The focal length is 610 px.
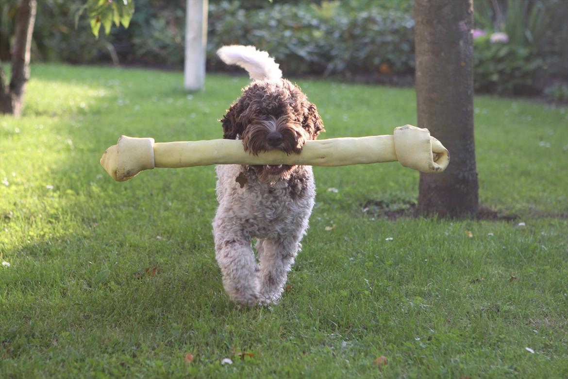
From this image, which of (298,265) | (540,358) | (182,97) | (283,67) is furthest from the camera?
(283,67)

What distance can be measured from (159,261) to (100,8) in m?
2.55

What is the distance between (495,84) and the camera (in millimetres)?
15180

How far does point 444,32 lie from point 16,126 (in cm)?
655

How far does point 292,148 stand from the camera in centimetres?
385

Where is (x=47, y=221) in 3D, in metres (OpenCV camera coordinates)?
(-2.18, 0.30, 5.65)

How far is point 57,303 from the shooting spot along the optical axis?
159 inches

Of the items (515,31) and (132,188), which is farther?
(515,31)

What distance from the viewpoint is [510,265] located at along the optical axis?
5.05 metres

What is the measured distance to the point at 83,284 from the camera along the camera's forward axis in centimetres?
439

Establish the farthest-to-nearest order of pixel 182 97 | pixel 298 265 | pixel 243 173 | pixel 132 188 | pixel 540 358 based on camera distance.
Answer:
pixel 182 97
pixel 132 188
pixel 298 265
pixel 243 173
pixel 540 358

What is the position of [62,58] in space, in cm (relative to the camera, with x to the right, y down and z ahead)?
(-742, -438, 2047)

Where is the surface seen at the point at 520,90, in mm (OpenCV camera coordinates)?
(5894, -2472, 15227)

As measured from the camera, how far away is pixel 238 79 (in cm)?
1711

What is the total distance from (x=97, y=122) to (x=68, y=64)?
36.0 feet

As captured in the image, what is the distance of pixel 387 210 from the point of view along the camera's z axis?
6625mm

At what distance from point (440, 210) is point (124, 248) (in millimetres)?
3134

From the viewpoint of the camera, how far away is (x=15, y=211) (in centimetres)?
576

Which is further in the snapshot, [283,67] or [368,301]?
[283,67]

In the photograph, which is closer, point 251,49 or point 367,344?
point 367,344

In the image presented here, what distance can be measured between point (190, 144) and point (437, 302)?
2036mm

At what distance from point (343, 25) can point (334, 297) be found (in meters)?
14.1

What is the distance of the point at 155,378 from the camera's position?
3229mm
